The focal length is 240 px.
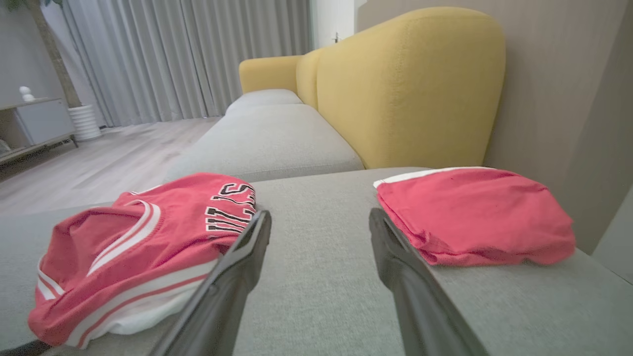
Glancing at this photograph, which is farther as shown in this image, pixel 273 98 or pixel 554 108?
pixel 273 98

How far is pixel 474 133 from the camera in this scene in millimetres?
610

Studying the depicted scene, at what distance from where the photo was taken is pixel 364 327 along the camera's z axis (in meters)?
0.197

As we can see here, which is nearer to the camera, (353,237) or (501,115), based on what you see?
(353,237)

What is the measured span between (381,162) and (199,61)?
344.9 centimetres

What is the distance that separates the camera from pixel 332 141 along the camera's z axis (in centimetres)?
76.7

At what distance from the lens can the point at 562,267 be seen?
24.5 centimetres

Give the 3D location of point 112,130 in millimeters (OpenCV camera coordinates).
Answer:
(-2620, -867, 3053)

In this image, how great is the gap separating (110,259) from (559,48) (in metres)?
0.804

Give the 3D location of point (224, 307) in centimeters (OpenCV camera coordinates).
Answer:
(-2.4, 2.9, 6.3)

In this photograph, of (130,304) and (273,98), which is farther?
(273,98)

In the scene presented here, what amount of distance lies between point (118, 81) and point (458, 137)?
406.5 centimetres

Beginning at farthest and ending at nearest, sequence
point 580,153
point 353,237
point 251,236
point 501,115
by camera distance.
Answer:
point 501,115 → point 580,153 → point 353,237 → point 251,236

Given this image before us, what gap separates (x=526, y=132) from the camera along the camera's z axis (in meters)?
0.559

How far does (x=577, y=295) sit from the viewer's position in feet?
0.707

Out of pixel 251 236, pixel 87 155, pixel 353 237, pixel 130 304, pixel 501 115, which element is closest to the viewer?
pixel 251 236

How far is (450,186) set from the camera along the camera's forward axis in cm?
31.8

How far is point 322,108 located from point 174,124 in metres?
2.515

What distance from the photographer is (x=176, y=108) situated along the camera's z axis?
10.958 ft

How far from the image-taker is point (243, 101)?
1935mm

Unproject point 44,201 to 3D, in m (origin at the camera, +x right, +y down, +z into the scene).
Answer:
(-1.562, 0.024, 1.328)

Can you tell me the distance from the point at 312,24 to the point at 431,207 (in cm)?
355.4

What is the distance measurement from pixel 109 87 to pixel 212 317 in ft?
14.136
